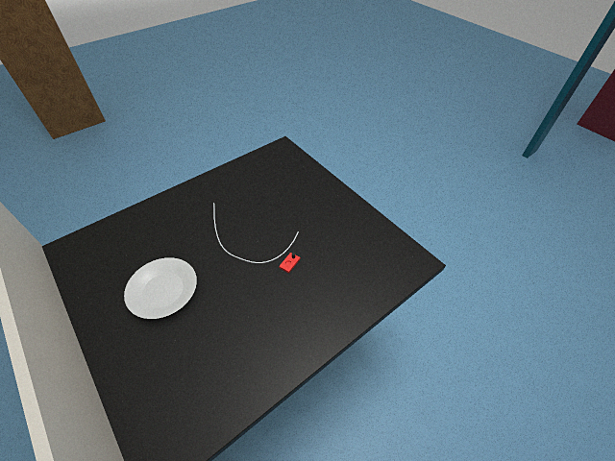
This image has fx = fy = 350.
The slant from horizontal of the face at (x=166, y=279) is 0°.
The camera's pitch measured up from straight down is 39°.
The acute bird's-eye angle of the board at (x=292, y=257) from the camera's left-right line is 57°.
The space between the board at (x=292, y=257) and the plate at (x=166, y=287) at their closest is 24 centimetres.
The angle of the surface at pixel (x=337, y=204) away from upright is 90°.
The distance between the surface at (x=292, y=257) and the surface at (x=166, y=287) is 38 centimetres.
